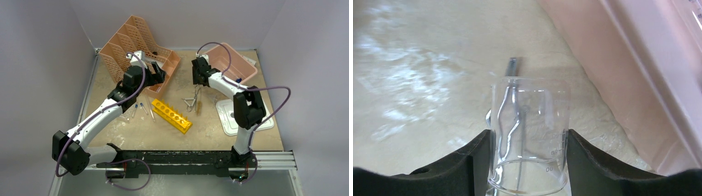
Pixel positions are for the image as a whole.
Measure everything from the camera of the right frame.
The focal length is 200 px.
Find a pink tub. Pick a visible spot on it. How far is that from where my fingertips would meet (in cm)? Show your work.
Where the fingertips would meet: at (528, 133), depth ~ 15.0 cm
Pink tub: at (626, 68), depth ~ 22.4 cm
Forward = object depth - fingertip depth = 22.4 - 15.0 = 7.4 cm
Right of the fingertips ~ 11.0 cm
Down from the fingertips ~ -6.5 cm
Distance = sqrt(forward**2 + right**2 + down**2) = sqrt(7.4**2 + 11.0**2 + (-6.5)**2) = 14.8 cm
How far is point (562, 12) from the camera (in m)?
0.205
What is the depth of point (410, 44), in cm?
19.4
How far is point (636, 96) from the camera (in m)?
0.231
